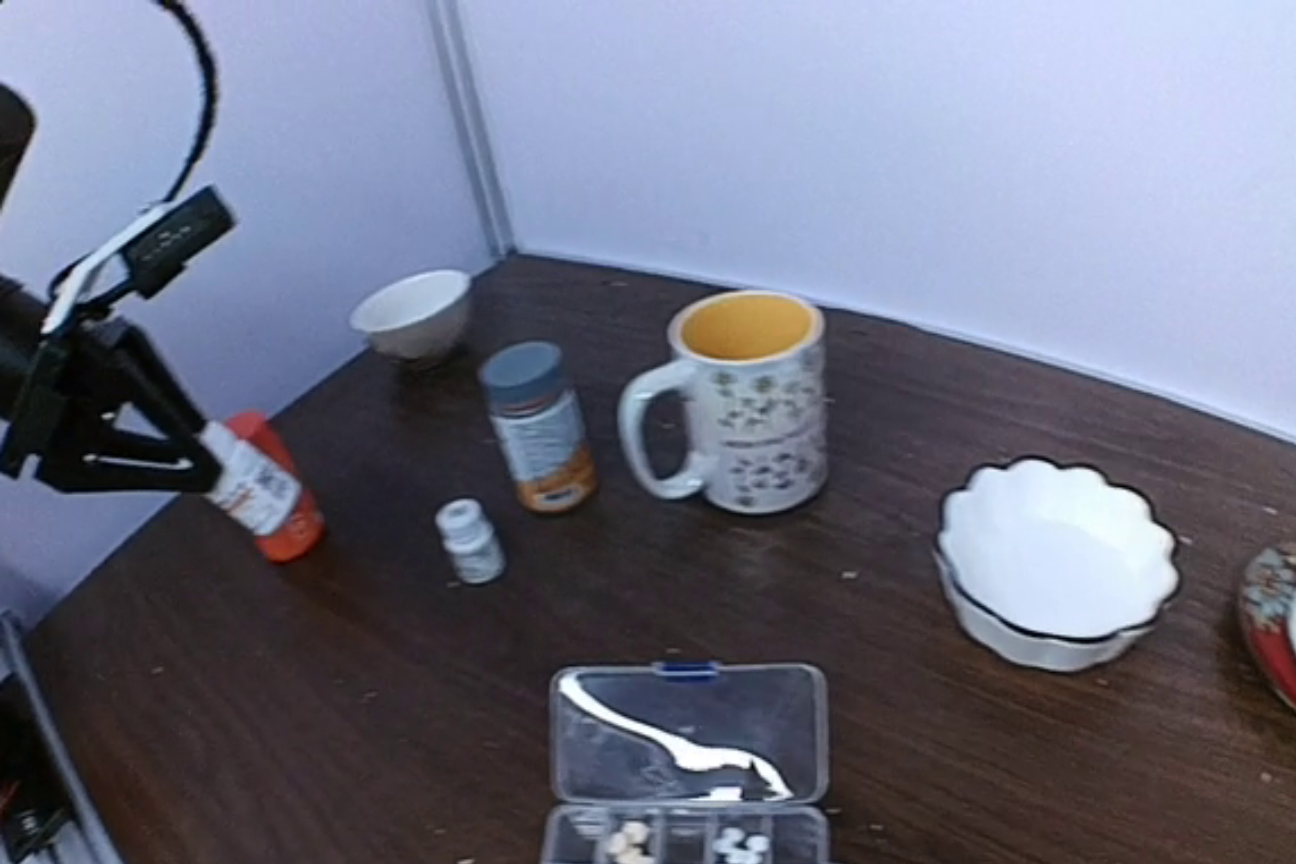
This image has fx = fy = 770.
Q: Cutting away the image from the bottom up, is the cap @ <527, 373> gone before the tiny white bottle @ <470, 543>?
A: No.
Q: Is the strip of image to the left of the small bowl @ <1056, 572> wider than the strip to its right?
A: Yes.
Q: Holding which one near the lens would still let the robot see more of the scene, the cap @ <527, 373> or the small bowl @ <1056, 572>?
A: The cap.
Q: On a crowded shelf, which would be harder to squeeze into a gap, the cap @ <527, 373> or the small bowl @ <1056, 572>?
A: The small bowl.
